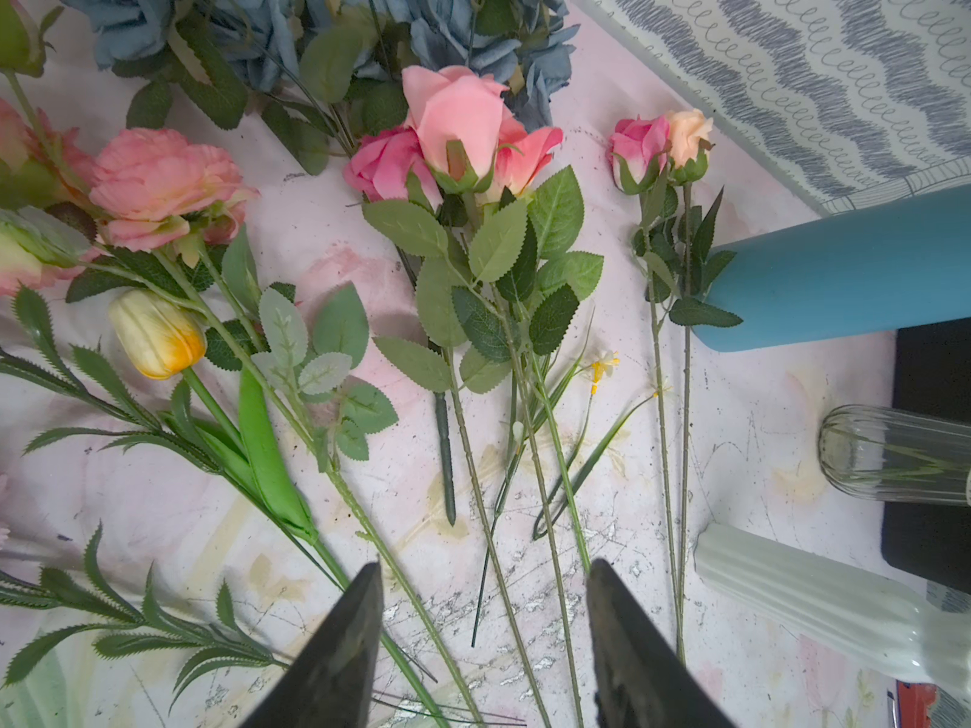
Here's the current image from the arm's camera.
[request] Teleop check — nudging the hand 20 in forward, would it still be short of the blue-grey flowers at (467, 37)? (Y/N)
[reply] N
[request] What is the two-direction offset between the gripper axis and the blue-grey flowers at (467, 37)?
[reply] 1.1 cm left, 13.9 cm up
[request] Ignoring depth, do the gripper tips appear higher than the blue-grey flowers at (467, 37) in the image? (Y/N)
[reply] N
